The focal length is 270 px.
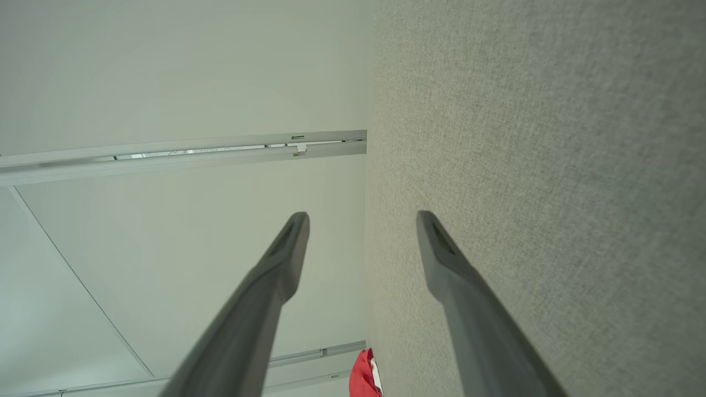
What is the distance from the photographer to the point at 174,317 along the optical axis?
1.036 m

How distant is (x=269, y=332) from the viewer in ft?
0.238

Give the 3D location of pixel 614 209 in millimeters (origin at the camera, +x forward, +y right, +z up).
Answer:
(100, 99, -5)

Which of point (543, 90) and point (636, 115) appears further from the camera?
point (543, 90)

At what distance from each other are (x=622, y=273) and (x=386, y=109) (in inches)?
11.96

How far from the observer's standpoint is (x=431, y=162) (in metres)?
0.234

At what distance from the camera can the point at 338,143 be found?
0.799 meters

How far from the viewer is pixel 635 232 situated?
9.4 centimetres

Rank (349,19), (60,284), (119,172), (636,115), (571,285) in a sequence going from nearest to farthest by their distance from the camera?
(636,115)
(571,285)
(349,19)
(119,172)
(60,284)

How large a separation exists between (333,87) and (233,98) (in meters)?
0.263

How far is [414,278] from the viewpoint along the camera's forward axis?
29.3 cm

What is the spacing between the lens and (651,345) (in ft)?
0.305

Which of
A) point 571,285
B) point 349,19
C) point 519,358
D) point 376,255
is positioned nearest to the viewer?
point 519,358

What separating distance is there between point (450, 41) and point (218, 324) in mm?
214

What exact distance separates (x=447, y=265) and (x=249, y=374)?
5.9 centimetres

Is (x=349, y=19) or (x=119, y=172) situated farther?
(x=119, y=172)

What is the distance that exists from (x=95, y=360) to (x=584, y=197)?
1633 millimetres

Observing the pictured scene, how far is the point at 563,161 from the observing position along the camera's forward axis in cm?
11.8

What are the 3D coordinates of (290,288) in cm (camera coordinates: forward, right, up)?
(8.8, -2.0, -3.0)

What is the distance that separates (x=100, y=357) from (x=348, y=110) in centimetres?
137.9

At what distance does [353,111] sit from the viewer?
2.509 ft

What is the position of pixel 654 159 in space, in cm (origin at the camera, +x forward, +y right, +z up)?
(8.7, 10.1, 1.3)

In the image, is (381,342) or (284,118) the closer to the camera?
(381,342)
